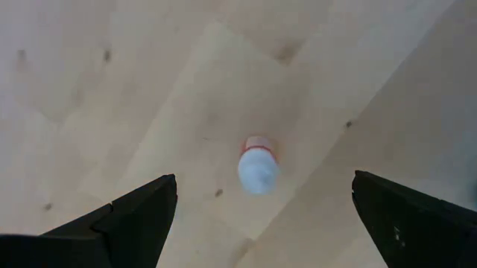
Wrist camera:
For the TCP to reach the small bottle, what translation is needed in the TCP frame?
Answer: 0.2 cm to the left, 0.2 cm up, 0.3 cm forward.
